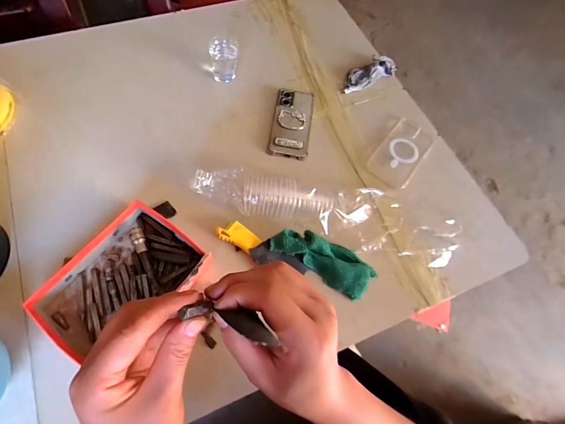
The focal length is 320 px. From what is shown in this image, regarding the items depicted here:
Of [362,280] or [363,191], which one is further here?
[363,191]

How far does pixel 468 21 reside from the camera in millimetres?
1318

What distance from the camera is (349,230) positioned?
20.75 inches

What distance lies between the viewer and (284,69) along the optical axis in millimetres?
699

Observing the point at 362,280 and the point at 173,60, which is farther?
the point at 173,60

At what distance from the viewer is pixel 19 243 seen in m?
0.47

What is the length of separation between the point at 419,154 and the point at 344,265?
29.1 cm

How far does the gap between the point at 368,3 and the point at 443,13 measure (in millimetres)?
359

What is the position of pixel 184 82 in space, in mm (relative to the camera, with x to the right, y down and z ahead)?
(-206, -270, 652)

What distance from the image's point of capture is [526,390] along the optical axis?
2.955ft

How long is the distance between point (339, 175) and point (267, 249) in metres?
0.21

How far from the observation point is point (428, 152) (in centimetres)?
65.6

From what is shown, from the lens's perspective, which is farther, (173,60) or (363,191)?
(173,60)

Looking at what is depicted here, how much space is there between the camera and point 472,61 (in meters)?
1.27

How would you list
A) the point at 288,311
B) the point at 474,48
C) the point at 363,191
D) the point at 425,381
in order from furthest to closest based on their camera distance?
the point at 474,48 > the point at 425,381 > the point at 363,191 > the point at 288,311

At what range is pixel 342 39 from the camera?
2.426ft

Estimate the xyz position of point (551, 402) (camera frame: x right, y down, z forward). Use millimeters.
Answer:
(700, 499, 895)

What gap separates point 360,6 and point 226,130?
1.36m

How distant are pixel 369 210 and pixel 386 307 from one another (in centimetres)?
16.3

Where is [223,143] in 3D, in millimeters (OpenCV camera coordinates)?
(-114, -129, 600)

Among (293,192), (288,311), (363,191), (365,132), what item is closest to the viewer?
(288,311)

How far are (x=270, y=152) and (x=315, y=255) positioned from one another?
21.7cm

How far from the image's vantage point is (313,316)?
225mm
